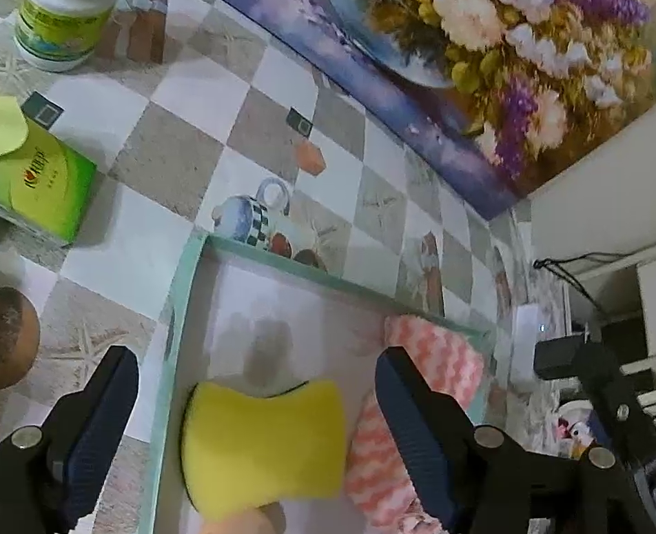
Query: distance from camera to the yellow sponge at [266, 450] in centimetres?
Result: 21.5cm.
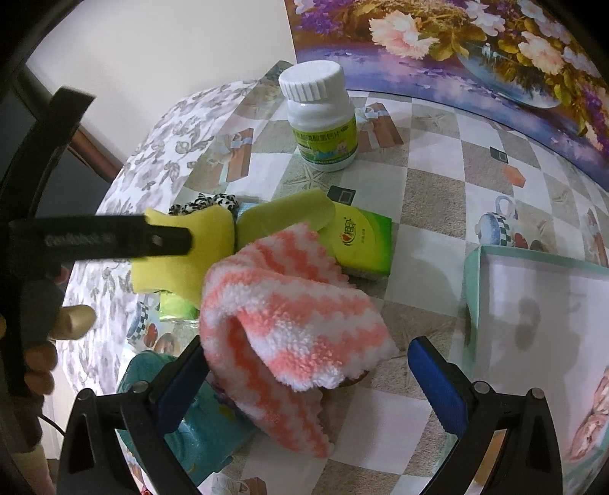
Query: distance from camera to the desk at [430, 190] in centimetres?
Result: 19.2cm.
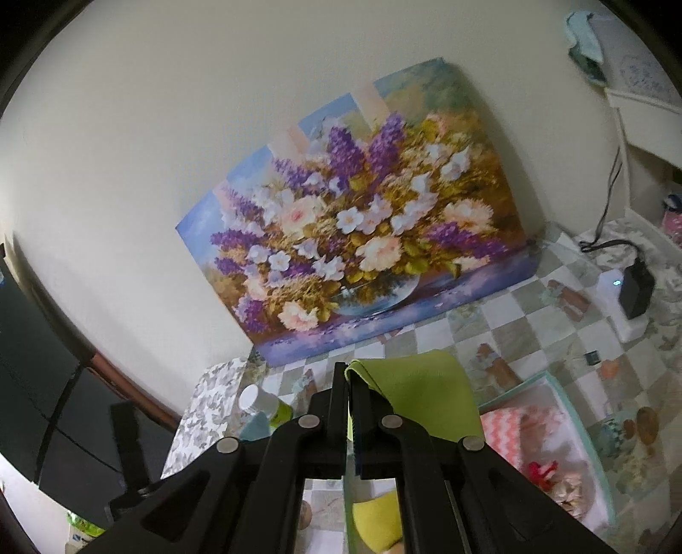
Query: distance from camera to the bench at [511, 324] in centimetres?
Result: 34.9cm.
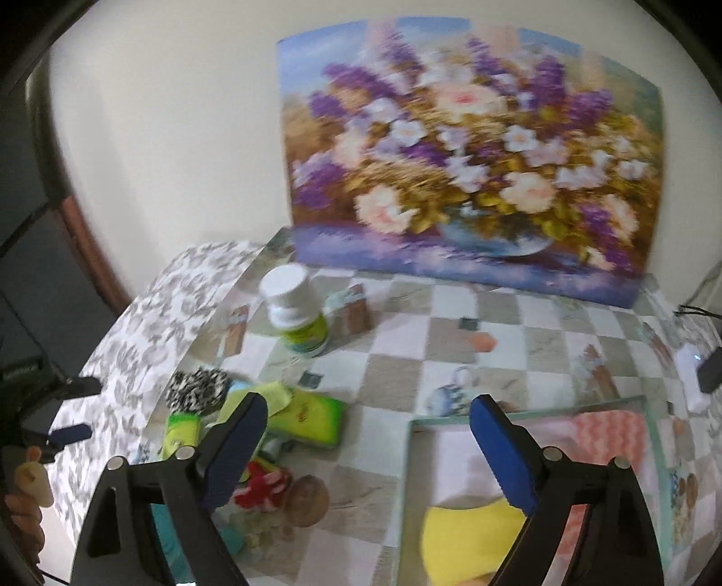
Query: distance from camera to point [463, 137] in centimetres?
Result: 28.8cm.
